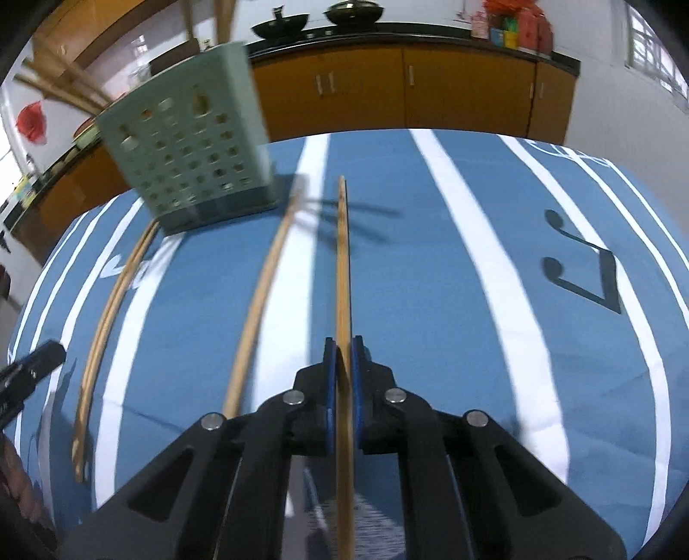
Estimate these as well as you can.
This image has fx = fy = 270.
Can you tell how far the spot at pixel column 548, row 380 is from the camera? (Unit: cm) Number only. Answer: 10.2
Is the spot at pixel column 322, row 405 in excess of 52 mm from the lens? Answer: Yep
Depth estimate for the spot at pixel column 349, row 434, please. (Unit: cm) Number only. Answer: 10.2
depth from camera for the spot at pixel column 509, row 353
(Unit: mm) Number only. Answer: 117
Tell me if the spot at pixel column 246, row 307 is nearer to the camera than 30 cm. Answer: Yep
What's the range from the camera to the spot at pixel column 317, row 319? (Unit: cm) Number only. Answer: 14.5
